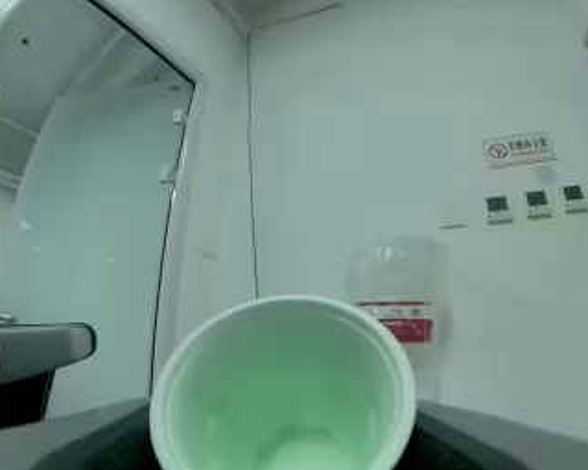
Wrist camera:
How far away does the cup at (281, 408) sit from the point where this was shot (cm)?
About 10.6 cm.
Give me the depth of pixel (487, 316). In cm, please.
Roughly 77.4 cm.
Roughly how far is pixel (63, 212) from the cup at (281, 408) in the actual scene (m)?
It's about 1.428 m.
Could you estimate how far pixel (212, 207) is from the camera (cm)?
It's about 135.0 cm away.
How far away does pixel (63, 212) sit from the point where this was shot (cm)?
I'd say 104.9 cm.
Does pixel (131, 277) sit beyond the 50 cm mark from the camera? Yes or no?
Yes
